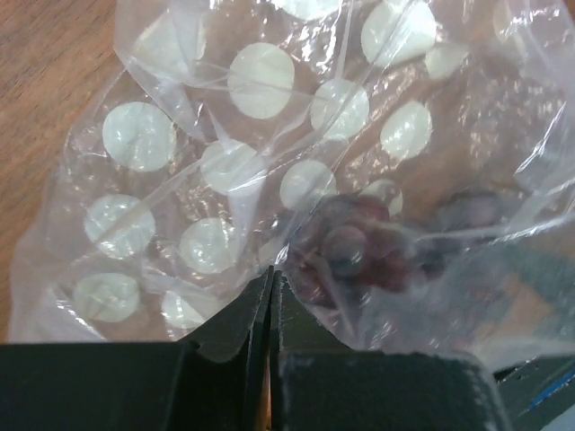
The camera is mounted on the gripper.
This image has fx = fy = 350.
Input: I wonder if pixel (70, 78) is further away from the camera than pixel (487, 259).
Output: no
Input: Looking at this photo, what's the depth of pixel (495, 143), in cm? Leave out the unit.
Output: 17.4
Input: Say whether pixel (109, 176) is located less than 19 cm from the camera that shot this.
Output: yes
Input: How far away from the viewer does pixel (298, 187) sit, in cm? Leave out the unit.
Output: 16.8
Input: Camera distance of pixel (500, 146), in cm? Leave out the unit.
Output: 17.4
Input: Distance between pixel (500, 146) and pixel (487, 259) please
I need it in cm. Leave out the unit.
Output: 6.0
Input: Please estimate how far pixel (495, 143) lies from pixel (42, 350). I need it in cm. Leave out the unit.
Output: 19.5
Input: Estimate how far from the lens pixel (42, 350) is. I need it in cm. Leave out the unit.
Output: 3.3
